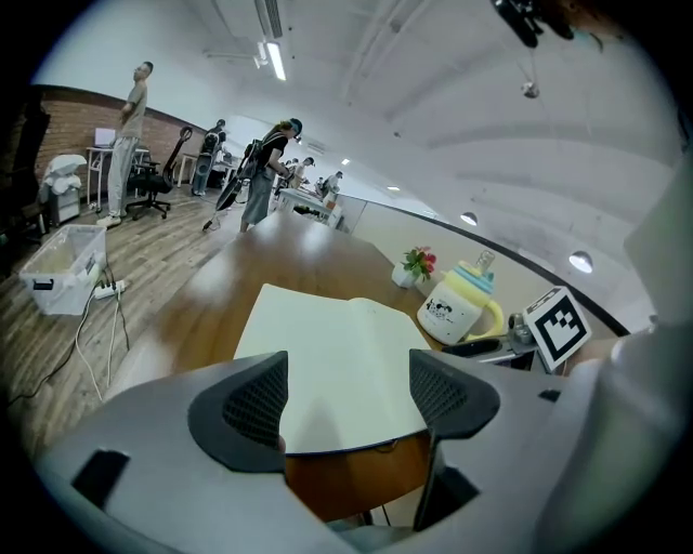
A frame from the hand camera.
What's the range from the camera to point (430, 368)?
Answer:
Approximately 6.9 centimetres.
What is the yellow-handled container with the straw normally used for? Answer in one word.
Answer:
Drinking
Let me know whether point (487, 335) is farther from the camera than 60 centimetres.
Answer:
No.
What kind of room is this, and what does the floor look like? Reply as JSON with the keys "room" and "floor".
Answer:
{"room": "open office or workshop", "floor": "wood planks"}
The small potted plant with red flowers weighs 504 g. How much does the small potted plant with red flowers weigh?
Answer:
The small potted plant weighs 504 g.
At what distance from the camera does point (293, 236) appear?
Answer:
Approximately 49.4 centimetres.
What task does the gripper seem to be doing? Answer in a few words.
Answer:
Handling an open notebook
Which one is farther, camera-wise: point (434, 372) or the notebook located at (335, 352)?
Answer:
The notebook located at (335, 352).
